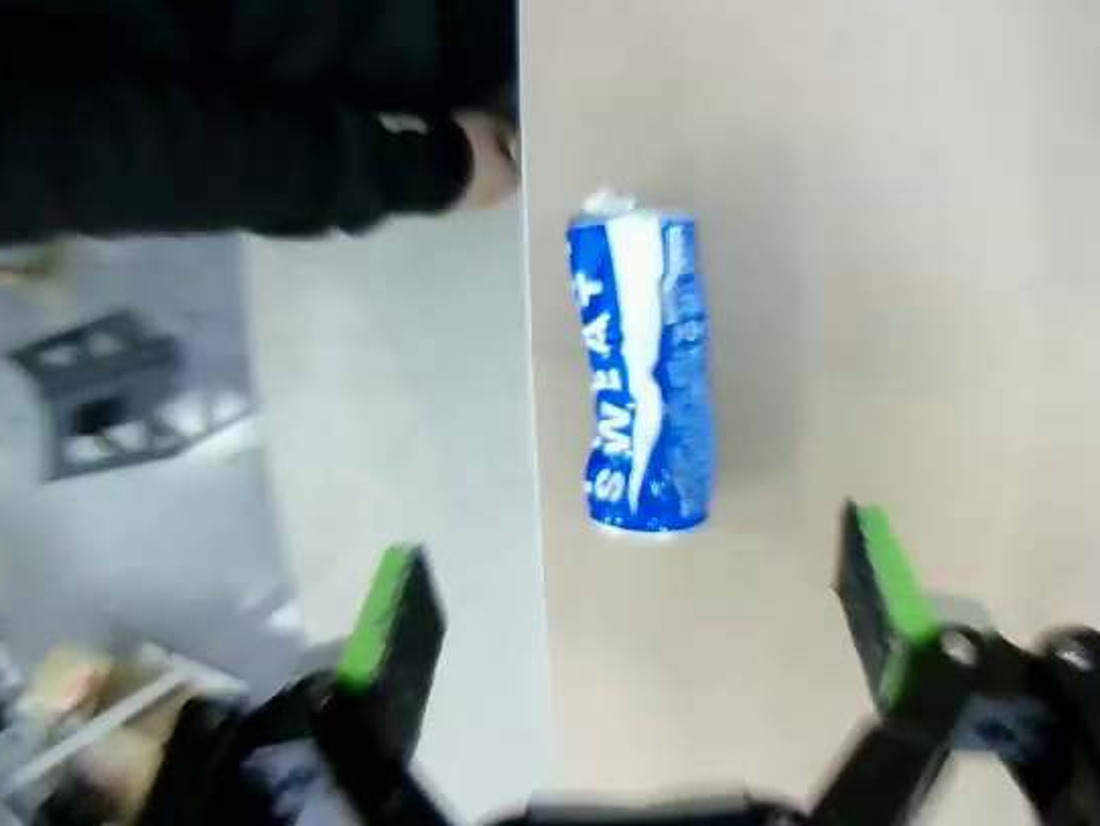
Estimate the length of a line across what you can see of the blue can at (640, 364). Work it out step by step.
Physical size ≈ 4.4 cm
Edge pixels: (591, 368), (706, 360)
Size in the image = √((706 − 591)² + (368 − 360)²) = 115 px
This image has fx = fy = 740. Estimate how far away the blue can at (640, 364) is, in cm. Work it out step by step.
Distance = focal length × physical size / size in the image = 740 × 4.4 / 115 = 28.3 cm
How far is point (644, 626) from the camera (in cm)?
34.3
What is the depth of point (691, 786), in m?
0.350
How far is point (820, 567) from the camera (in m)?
0.310
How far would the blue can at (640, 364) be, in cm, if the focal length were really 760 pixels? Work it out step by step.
Distance = focal length × physical size / size in the image = 760 × 4.4 / 115 = 29.1 cm
